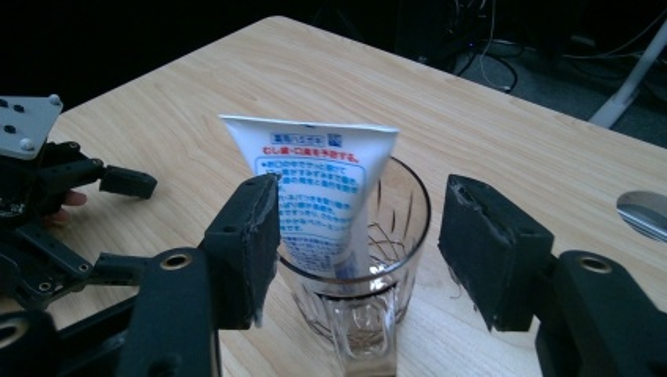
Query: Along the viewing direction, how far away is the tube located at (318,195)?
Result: 0.127 m
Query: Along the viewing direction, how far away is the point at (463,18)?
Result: 1.539 m
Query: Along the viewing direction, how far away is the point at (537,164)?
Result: 0.297 m
